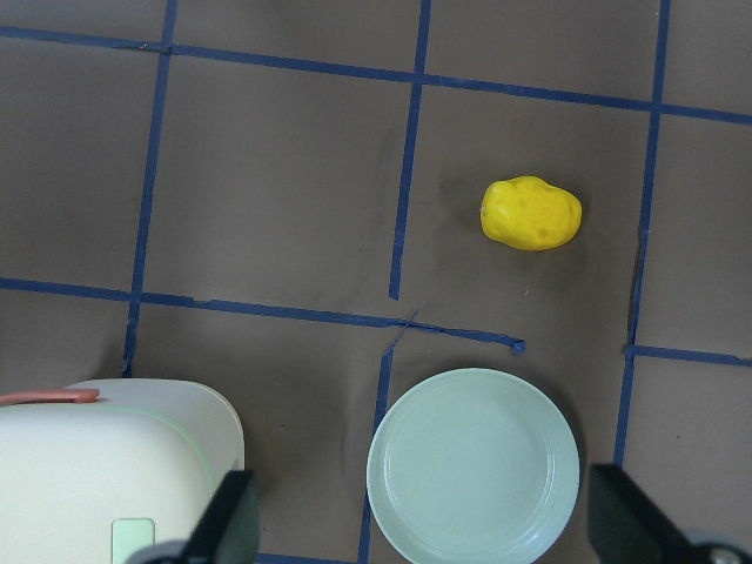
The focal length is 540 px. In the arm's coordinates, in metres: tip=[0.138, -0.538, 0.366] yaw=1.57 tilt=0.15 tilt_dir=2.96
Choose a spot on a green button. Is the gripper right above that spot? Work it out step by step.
Green button: at (132, 534)
Going straight down, the gripper lands at: (383, 362)
Gap right in the image ≈ -0.162 m
Gap up in the image ≈ -0.086 m
Image right, in the arm's axes = (cos(yaw), sin(yaw)) = (cos(1.57), sin(1.57)) = (0.001, 1.000)
Image up, in the arm's axes = (-sin(yaw), cos(yaw)) = (-1.000, 0.001)
Move = gap right × image right + gap up × image up = -0.162 × (0.001, 1.000) + (-0.086) × (-1.000, 0.001) = (0.086, -0.162) m
Goal = tip + move = (0.138, -0.538) + (0.086, -0.162) = (0.224, -0.700) m
Length of the move = √(0.086² + (-0.162)²) = 0.183 m
Lined up (within 0.02 m)? 0.183 ≥ 0.02, so no
